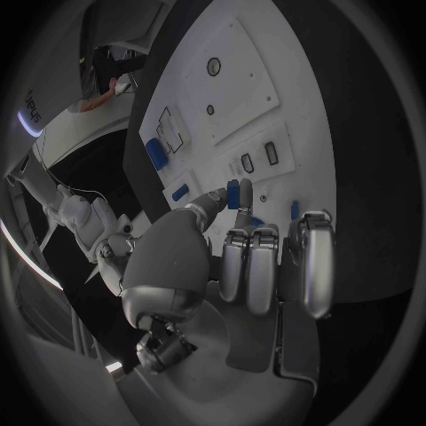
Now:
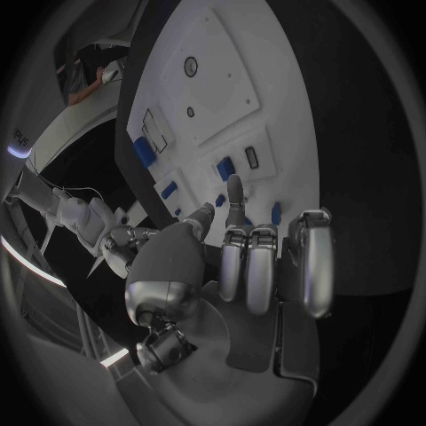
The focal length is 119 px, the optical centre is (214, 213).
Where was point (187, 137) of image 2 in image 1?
[204, 136]
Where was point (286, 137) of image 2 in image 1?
[303, 132]
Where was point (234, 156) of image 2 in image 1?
[253, 153]
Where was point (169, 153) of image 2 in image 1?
[183, 154]
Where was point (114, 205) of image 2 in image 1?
[118, 214]
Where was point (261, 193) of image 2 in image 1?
[279, 191]
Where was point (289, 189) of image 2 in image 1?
[307, 185]
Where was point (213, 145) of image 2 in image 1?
[231, 143]
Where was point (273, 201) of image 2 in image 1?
[292, 199]
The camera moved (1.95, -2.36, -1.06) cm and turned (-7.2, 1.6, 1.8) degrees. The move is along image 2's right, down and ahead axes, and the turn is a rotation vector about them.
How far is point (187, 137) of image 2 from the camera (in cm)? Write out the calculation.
In image 1: (204, 136)
Lens distortion: too large to triangulate
Depth ≈ 18.0 cm
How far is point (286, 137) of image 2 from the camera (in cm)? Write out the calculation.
In image 1: (303, 132)
Lens distortion: too large to triangulate
Depth ≈ 10.6 cm
